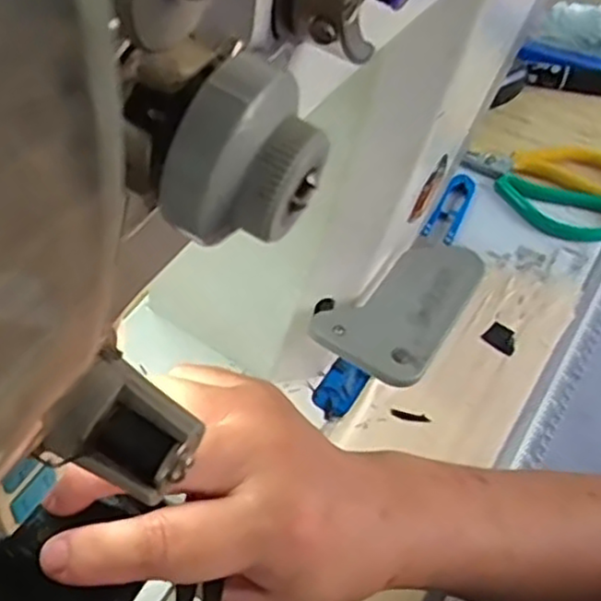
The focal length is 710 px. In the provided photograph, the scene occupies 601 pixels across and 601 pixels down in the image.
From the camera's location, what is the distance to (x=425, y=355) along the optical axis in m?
0.417

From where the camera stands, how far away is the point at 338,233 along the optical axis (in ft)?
1.304

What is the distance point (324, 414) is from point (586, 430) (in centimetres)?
110.6

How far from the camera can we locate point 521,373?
0.529 m

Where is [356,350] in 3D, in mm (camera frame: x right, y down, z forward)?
(31, 30, 414)

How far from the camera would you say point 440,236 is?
0.607 metres

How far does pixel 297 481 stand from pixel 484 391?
32.6cm

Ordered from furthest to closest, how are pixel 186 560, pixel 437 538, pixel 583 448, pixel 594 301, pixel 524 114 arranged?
pixel 583 448, pixel 524 114, pixel 594 301, pixel 437 538, pixel 186 560

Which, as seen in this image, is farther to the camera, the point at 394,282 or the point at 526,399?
the point at 526,399

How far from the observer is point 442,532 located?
26.8cm

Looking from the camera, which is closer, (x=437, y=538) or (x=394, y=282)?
(x=437, y=538)

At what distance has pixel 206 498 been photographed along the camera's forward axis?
209 millimetres

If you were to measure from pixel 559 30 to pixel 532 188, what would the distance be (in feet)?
0.719

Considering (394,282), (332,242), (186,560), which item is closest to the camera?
(186,560)

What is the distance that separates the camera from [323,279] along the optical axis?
0.425 meters

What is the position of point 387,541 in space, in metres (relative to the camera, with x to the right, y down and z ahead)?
(0.030, 0.085, 0.247)

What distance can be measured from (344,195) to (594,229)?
0.314m

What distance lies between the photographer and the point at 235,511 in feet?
0.666

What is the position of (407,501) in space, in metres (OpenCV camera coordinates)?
(0.039, 0.075, 0.263)

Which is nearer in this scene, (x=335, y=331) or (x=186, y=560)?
(x=186, y=560)

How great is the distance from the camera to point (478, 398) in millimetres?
511

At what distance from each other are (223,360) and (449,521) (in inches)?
10.35

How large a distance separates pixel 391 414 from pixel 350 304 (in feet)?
0.334
